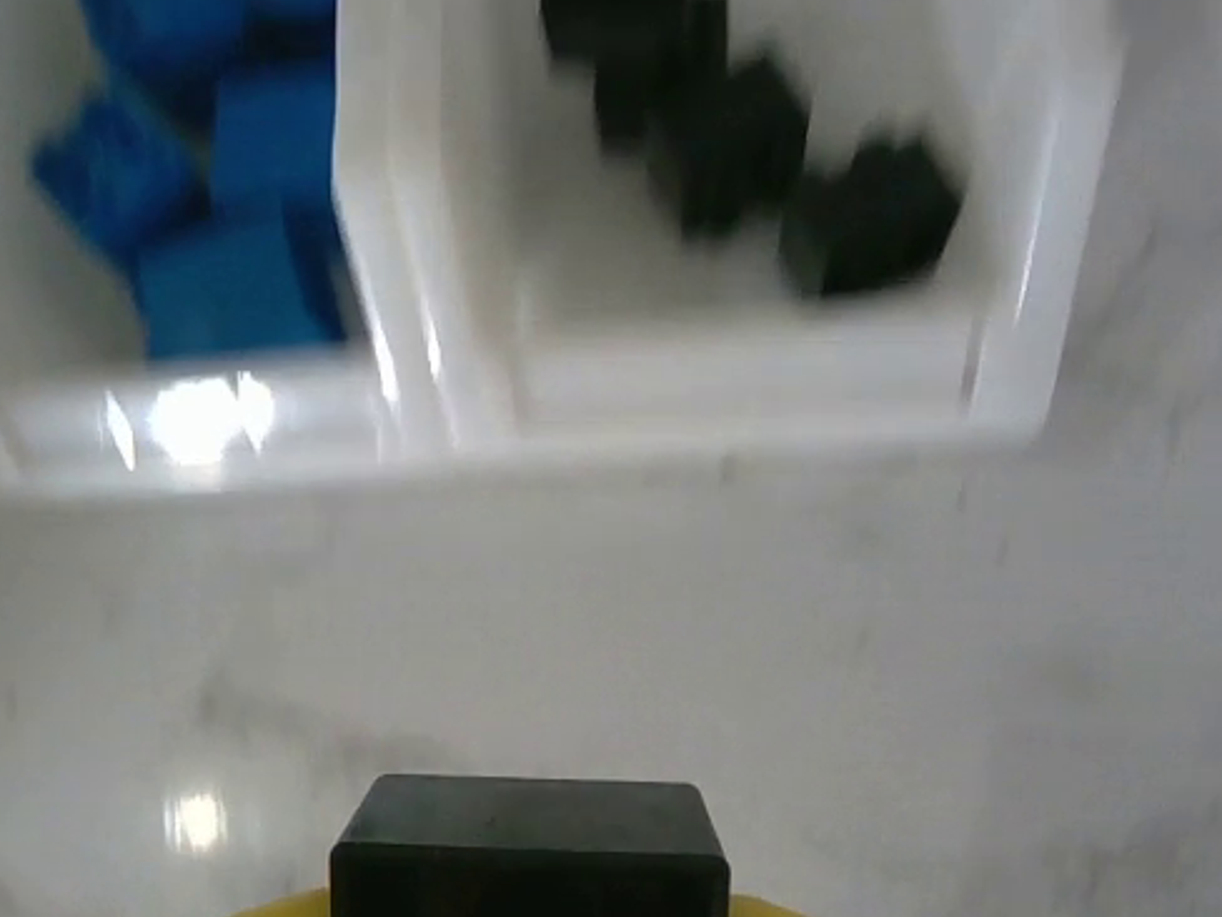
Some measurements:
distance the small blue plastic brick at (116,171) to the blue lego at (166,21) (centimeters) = 3.8
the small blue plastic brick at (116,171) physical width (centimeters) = 3.2
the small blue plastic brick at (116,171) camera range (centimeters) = 23.4
